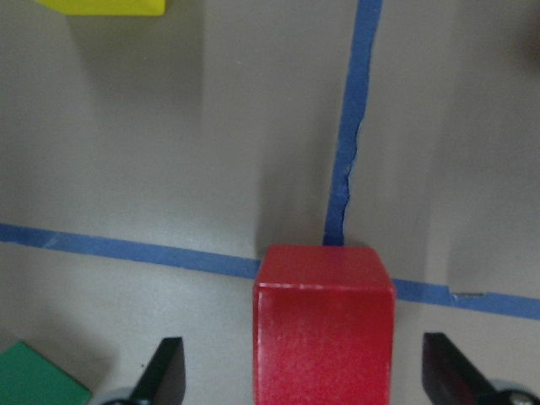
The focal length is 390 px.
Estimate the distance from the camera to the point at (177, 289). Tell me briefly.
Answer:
About 19.4 centimeters from the camera.
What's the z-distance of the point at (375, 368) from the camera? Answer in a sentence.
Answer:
It's about 13.6 centimeters away.
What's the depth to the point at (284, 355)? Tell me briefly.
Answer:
Somewhere near 14.0 centimeters.
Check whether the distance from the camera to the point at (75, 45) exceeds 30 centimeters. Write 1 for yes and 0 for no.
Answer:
0
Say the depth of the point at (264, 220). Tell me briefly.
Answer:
Depth: 18.3 centimeters.
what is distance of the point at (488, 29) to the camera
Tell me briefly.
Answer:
Close to 15.8 centimeters.
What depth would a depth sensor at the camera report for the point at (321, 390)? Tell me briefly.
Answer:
Maybe 14.0 centimeters.
